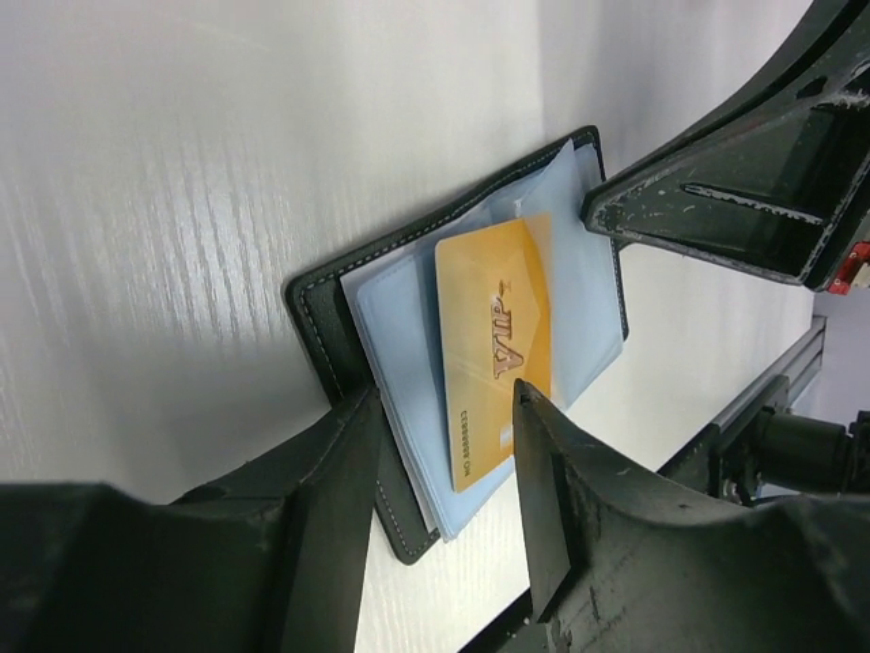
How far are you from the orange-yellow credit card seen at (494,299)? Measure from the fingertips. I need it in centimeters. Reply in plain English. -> The orange-yellow credit card sits 4.0 cm from the gripper's fingertips.
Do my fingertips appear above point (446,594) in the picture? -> Yes.
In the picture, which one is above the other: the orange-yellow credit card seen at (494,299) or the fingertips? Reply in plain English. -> In the picture, the orange-yellow credit card seen at (494,299) is above the fingertips.
